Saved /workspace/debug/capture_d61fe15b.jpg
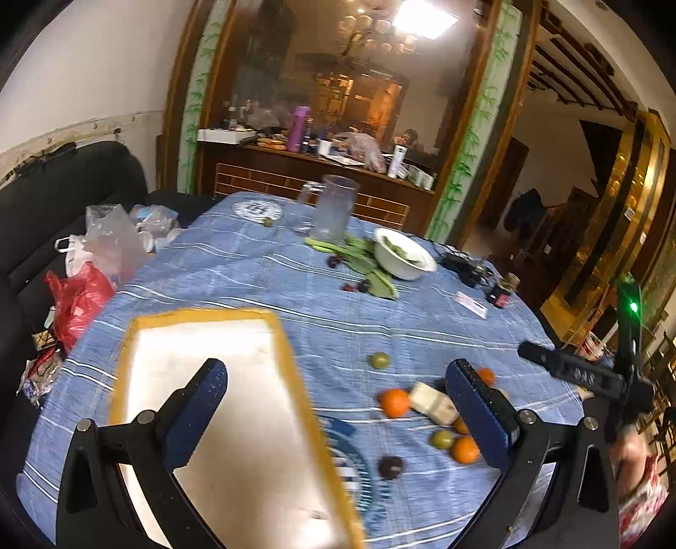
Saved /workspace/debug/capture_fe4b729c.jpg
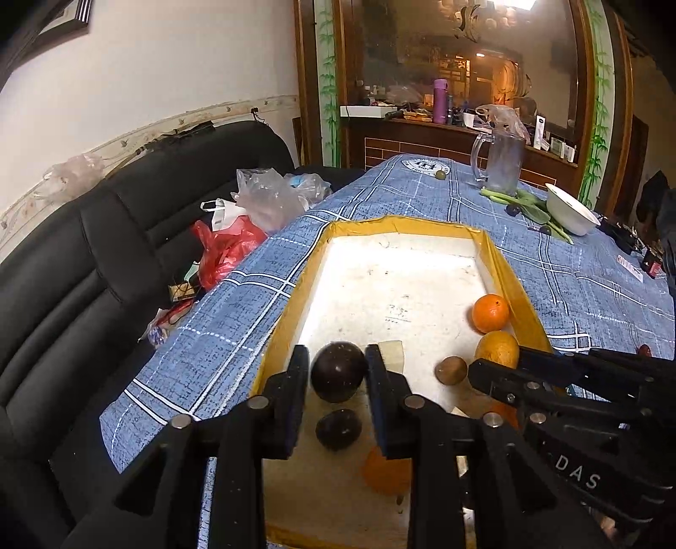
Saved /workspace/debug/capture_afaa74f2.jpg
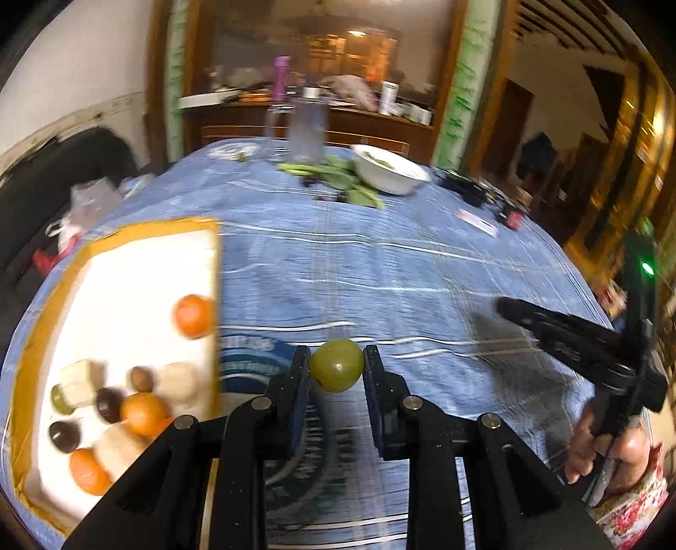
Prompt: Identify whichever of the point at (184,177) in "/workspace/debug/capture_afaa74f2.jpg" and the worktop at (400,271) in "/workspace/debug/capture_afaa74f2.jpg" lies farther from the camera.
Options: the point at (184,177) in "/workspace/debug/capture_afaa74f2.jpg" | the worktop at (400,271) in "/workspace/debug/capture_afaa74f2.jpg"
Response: the point at (184,177) in "/workspace/debug/capture_afaa74f2.jpg"

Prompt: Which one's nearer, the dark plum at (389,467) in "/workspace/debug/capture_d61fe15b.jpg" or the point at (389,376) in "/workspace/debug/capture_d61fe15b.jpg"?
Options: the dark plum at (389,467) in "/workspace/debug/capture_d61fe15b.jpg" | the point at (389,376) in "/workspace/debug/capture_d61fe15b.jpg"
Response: the dark plum at (389,467) in "/workspace/debug/capture_d61fe15b.jpg"

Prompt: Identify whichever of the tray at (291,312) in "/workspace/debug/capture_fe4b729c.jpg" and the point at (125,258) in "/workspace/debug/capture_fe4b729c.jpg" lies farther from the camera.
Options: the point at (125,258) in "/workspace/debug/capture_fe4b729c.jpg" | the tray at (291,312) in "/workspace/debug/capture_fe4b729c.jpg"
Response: the point at (125,258) in "/workspace/debug/capture_fe4b729c.jpg"

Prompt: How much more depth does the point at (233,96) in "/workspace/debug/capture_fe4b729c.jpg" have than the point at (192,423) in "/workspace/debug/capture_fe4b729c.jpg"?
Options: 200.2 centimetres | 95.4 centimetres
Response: 95.4 centimetres

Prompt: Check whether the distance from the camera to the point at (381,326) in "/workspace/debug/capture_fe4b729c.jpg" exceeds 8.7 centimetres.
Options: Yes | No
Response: Yes

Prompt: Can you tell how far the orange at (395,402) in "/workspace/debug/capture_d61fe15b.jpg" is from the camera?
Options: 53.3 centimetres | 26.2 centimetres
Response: 26.2 centimetres

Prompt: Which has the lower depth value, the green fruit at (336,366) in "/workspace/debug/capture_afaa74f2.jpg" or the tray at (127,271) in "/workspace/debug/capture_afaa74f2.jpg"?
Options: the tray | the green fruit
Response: the green fruit

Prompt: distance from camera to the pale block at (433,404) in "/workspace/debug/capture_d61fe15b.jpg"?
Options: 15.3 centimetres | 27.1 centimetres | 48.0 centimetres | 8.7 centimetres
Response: 27.1 centimetres

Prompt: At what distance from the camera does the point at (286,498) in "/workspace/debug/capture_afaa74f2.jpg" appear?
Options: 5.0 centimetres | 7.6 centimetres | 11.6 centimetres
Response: 11.6 centimetres

